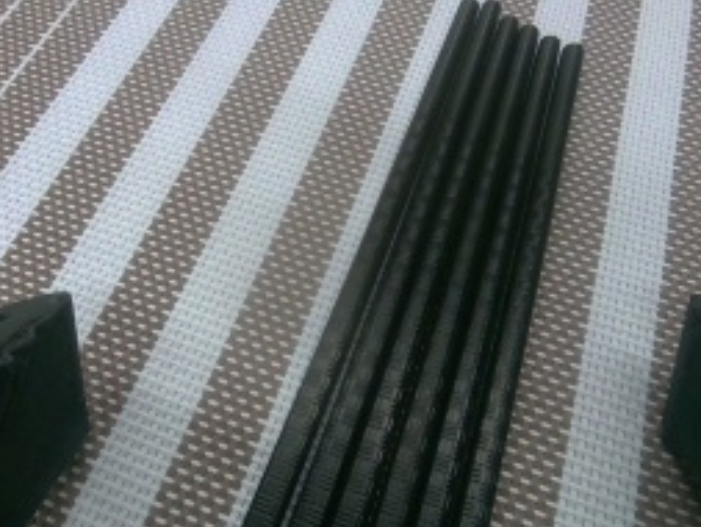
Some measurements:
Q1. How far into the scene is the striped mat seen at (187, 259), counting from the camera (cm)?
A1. ~10.8 centimeters

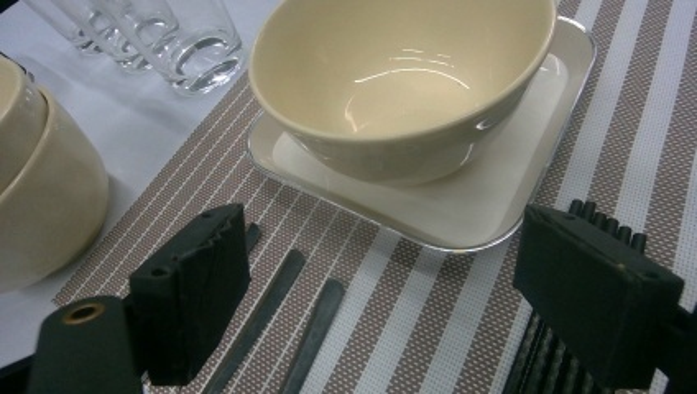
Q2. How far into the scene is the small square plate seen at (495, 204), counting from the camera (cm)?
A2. ~16.7 centimeters

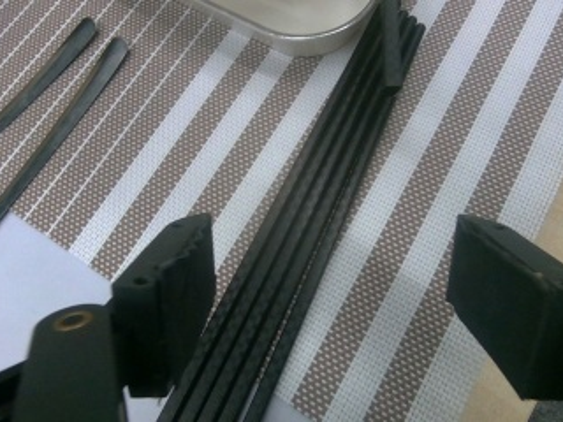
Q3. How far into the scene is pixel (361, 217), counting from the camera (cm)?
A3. ~14.3 centimeters

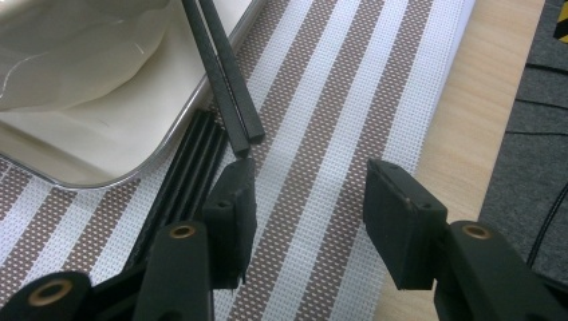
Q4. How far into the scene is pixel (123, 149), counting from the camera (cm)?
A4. ~12.5 centimeters

